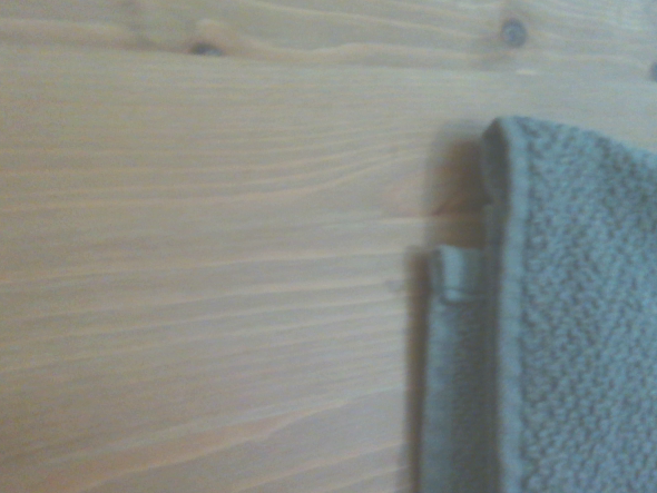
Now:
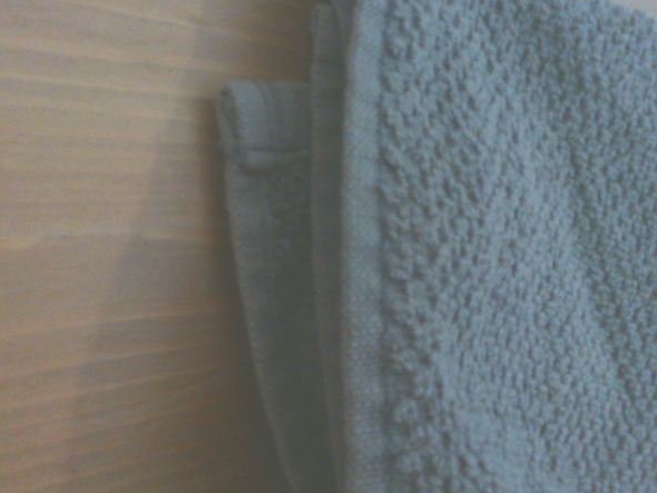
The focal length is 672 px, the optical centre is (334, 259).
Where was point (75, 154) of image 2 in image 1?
[336, 346]
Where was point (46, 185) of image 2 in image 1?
[323, 368]
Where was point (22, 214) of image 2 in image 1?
[313, 387]
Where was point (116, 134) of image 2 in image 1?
[357, 329]
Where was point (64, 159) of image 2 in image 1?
[331, 350]
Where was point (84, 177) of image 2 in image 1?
[342, 359]
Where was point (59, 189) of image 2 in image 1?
[330, 369]
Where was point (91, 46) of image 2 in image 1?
[340, 278]
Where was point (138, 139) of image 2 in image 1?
[369, 330]
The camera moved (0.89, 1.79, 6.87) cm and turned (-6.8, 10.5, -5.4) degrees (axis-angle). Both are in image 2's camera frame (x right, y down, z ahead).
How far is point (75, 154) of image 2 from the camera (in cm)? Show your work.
In image 1: (336, 346)
Lens distortion: small
With the camera's turn undone = (336, 346) rotated by (6.8, -10.5, 5.4) degrees = (207, 260)
Disparity in x = 207 − 75 = 132 px
Pixels from centre = 207 − 334 = -127 px
Depth = (focal length × move right − pixels from centre × move ahead) ÷ disparity = (672 × 0.89 − (-127) × 6.87) ÷ 132 = (598.08 − (-872.49)) ÷ 132 = 1470.57 ÷ 132 = 11.1 cm
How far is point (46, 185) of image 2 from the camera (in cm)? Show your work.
In image 1: (323, 368)
Lens distortion: small
With the camera's turn undone = (323, 368) rotated by (6.8, -10.5, 5.4) degrees = (192, 281)
Disparity in x = 192 − 46 = 146 px
Pixels from centre = 192 − 334 = -142 px
Depth = (focal length × move right − pixels from centre × move ahead) ÷ disparity = (672 × 0.89 − (-142) × 6.87) ÷ 146 = (598.08 − (-975.54)) ÷ 146 = 1573.62 ÷ 146 = 10.8 cm
